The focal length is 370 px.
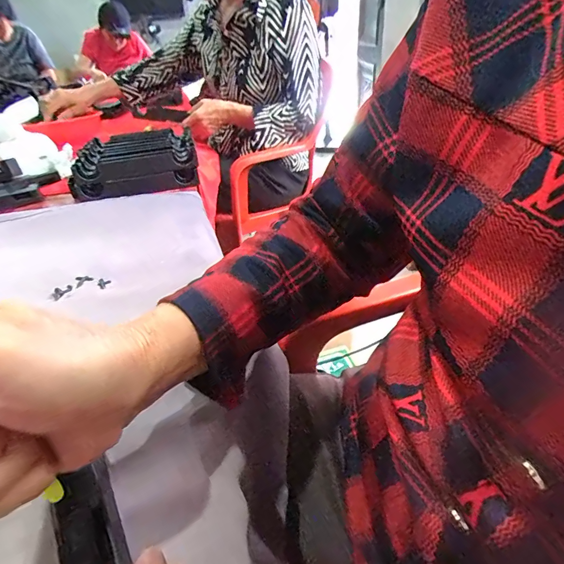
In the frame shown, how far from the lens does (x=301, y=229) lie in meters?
0.279

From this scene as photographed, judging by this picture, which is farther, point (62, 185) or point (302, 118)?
point (302, 118)

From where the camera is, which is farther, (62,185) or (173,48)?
(173,48)

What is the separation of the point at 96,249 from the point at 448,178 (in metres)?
0.413

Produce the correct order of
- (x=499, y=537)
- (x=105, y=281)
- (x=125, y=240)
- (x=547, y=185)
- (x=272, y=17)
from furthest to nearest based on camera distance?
(x=272, y=17) → (x=125, y=240) → (x=105, y=281) → (x=499, y=537) → (x=547, y=185)

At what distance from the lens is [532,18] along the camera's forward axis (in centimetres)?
14.9

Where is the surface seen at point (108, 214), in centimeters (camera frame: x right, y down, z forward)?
(-24.7, -9.6, 51.9)

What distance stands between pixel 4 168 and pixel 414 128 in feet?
2.260

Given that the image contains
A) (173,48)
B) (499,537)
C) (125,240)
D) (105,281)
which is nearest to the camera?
(499,537)

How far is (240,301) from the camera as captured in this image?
0.221 meters

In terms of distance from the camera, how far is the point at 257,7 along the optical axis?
0.860 meters

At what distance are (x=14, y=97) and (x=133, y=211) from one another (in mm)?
976

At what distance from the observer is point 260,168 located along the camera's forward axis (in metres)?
0.945

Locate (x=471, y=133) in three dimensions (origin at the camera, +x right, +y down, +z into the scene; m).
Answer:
(0.088, -0.069, 0.171)

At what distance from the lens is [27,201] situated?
23.68 inches

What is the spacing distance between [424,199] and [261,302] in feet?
0.369

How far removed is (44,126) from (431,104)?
34.71 inches

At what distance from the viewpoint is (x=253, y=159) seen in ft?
2.967

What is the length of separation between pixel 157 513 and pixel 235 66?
0.985 metres

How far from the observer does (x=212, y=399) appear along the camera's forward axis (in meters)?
0.264

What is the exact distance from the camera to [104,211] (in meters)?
0.527

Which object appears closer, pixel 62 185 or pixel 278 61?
pixel 62 185

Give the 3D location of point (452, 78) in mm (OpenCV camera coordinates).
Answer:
(80, -95, 172)
